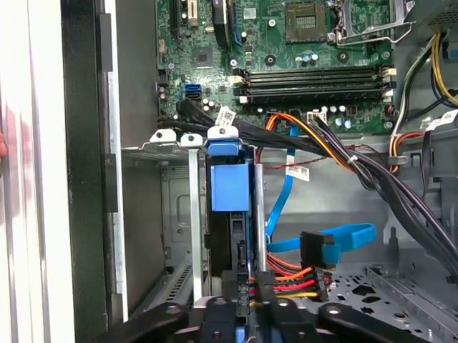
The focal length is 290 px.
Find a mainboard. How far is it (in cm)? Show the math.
Location: (280, 53)
Edges: (158, 66), (391, 66)
Apparent span = 391 - 158 = 233 px
Actual span ≈ 23.9 cm
Depth = focal length × actual span / apparent span = 290 × 23.9 / 233 = 29.7 cm
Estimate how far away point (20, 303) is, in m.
0.34
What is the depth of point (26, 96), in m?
0.33
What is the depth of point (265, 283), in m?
0.14
